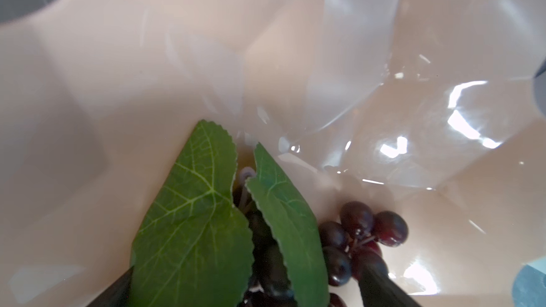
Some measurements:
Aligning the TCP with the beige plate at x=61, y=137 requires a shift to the left.
